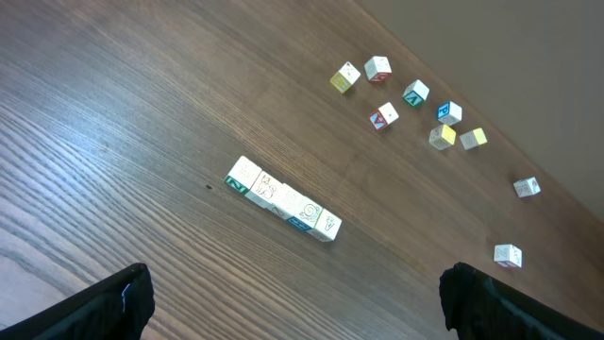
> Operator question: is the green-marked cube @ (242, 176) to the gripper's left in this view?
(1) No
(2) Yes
(2)
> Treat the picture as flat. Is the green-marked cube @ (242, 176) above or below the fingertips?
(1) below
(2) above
(2)
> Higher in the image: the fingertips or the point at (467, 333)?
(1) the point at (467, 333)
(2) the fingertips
(2)
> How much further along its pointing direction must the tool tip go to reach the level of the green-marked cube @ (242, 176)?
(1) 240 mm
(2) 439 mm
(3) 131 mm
(1)
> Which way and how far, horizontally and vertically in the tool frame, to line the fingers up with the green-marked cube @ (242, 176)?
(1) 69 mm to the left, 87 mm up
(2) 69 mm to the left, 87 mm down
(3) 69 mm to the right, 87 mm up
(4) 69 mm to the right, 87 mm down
(2)
